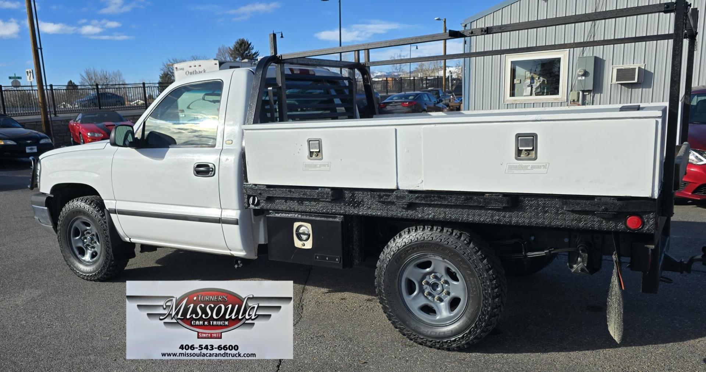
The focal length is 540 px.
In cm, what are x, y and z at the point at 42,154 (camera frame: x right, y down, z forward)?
(-318, -32, 552)

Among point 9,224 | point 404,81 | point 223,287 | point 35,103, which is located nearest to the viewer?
point 223,287

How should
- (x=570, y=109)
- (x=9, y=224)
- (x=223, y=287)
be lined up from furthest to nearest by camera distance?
(x=9, y=224), (x=570, y=109), (x=223, y=287)

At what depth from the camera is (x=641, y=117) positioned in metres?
2.79

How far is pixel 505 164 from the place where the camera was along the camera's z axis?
315 cm

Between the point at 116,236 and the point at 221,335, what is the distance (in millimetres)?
2455

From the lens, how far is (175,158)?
4.47 meters

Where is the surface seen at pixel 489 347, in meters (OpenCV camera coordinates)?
(0.92, 1.10, 3.65)

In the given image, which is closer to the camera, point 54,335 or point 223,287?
point 223,287

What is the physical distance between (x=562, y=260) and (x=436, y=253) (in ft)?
8.71

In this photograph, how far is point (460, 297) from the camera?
139 inches

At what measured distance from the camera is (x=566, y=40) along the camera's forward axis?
13.2 meters

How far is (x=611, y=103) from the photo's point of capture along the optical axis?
1330 centimetres

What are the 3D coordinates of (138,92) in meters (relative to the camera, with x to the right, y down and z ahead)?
(-11.05, -4.83, 27.67)

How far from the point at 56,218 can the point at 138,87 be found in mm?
23670

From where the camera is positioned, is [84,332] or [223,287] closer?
[223,287]

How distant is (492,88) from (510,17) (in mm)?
1843

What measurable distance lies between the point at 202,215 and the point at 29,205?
6.82 metres

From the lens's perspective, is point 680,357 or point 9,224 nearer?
point 680,357

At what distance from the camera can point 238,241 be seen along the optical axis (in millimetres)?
4270

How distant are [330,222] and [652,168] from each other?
204 centimetres

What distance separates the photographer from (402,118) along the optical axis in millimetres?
3811

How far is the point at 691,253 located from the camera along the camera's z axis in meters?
5.55
